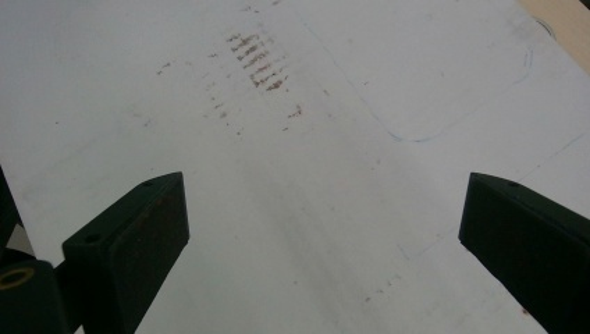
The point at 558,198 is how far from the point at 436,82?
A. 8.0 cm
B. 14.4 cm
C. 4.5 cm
B
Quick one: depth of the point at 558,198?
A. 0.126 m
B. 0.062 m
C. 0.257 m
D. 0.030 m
C
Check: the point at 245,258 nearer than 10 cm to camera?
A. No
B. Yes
A
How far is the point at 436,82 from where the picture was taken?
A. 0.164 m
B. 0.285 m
B
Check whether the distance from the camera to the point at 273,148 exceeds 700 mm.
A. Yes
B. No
B
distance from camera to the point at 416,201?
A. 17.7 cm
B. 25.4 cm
B
